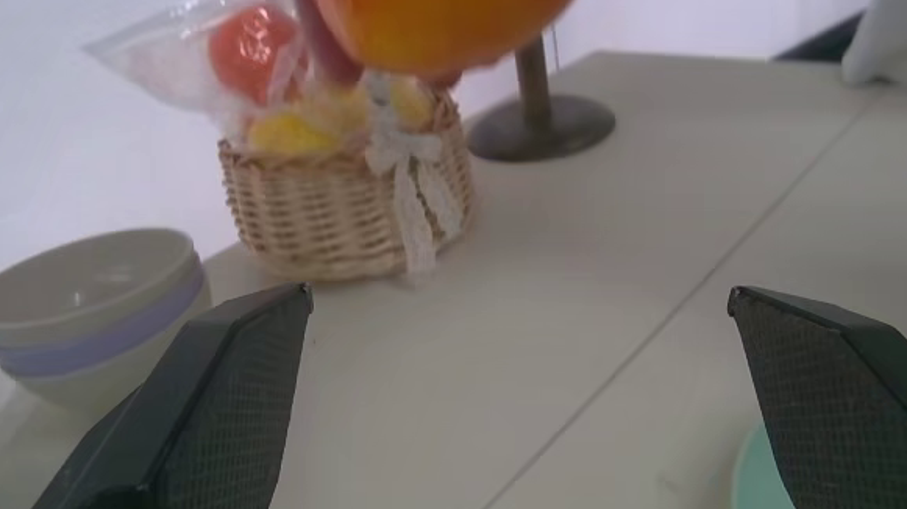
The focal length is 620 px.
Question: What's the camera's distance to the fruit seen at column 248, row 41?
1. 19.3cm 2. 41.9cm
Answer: 2. 41.9cm

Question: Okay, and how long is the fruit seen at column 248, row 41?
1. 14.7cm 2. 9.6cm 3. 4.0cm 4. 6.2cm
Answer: 4. 6.2cm

